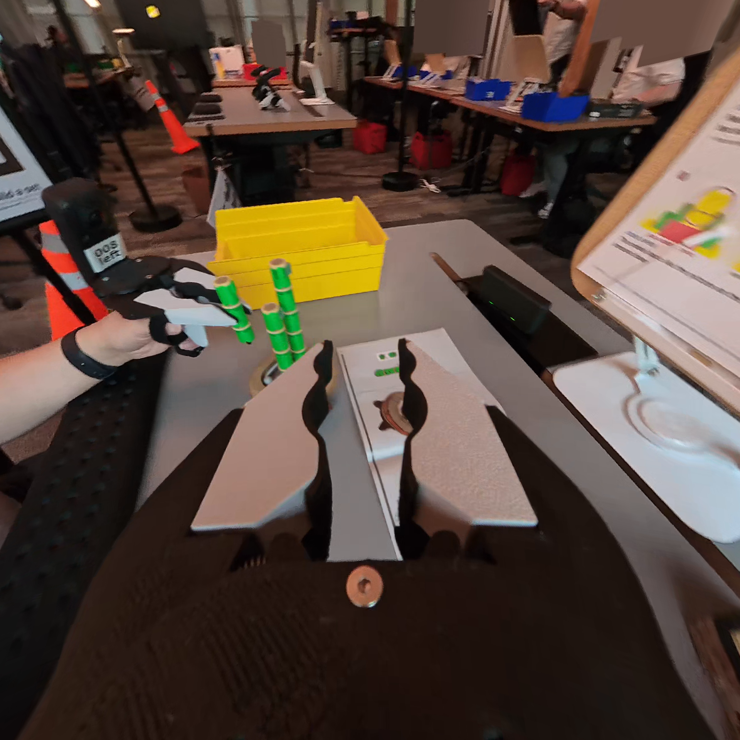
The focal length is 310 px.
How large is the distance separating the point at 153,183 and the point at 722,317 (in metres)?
4.422

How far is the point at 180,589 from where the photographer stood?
0.174ft

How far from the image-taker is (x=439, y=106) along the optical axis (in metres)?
2.752

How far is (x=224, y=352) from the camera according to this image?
46.8cm

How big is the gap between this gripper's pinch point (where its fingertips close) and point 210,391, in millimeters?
341

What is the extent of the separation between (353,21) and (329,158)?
2488 millimetres

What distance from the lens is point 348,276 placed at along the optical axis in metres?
0.538

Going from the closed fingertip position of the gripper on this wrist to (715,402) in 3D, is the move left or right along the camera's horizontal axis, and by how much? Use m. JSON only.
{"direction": "right", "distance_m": 0.458}

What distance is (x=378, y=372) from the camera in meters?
0.437

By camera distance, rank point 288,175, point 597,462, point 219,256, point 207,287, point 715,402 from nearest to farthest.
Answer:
1. point 207,287
2. point 597,462
3. point 715,402
4. point 219,256
5. point 288,175

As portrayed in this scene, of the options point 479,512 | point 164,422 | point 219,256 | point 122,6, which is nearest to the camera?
point 479,512

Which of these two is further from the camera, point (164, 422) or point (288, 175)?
point (288, 175)

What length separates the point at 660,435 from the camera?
35.1 cm

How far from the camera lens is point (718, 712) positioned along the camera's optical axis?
0.213 m

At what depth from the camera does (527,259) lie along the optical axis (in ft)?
6.922

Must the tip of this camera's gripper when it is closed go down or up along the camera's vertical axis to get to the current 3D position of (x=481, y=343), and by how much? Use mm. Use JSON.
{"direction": "up", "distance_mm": 27}

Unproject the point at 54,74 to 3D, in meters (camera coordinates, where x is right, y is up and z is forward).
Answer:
(-2.623, 2.453, 2.581)

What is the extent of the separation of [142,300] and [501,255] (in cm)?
65.4

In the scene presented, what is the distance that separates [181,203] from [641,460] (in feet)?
11.930

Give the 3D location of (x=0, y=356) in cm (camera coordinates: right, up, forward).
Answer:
(-176.8, 6.4, 148.7)

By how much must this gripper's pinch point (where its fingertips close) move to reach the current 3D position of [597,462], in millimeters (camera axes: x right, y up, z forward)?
(251, -115, 188)

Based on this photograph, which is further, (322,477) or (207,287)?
(207,287)

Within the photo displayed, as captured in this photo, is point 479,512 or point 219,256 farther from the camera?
point 219,256

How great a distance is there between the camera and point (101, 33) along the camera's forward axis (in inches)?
194.80

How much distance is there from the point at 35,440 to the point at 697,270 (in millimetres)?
1805

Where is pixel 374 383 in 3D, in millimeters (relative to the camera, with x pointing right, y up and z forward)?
(7, -18, 422)

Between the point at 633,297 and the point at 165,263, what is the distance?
476 millimetres
